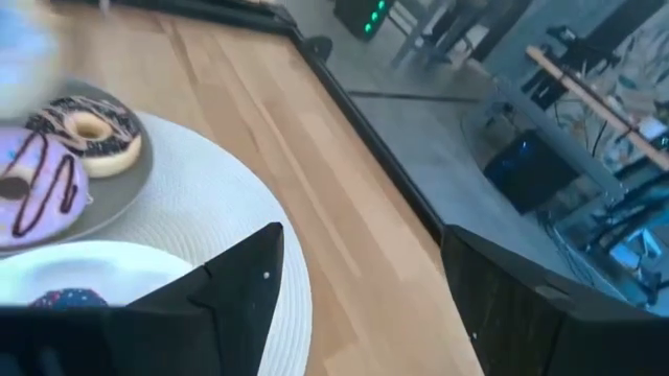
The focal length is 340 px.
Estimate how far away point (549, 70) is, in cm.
250.2
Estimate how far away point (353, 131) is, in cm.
55.3
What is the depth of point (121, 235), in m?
0.276
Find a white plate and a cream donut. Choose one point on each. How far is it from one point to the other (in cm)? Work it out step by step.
White plate: at (121, 269), depth ≈ 25.0 cm
Cream donut: at (91, 124), depth ≈ 29.2 cm
Gap across the image ≈ 12.7 cm
Depth gap = 29.2 - 25.0 = 4.2 cm
Total distance = √(gap across the image² + depth gap²) = √(12.7² + 4.2²) = 13.4 cm
